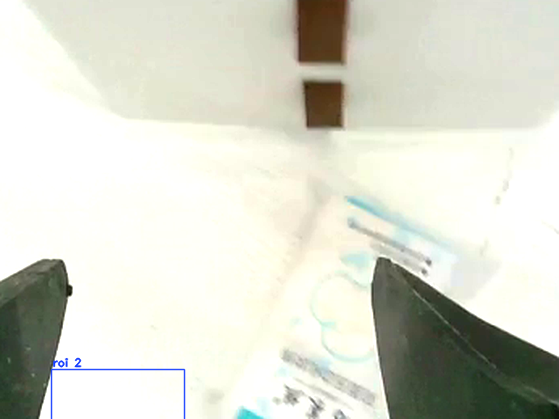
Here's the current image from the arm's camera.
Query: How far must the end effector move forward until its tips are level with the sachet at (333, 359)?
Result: About 6.6 cm
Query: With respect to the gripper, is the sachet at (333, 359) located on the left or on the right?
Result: Right
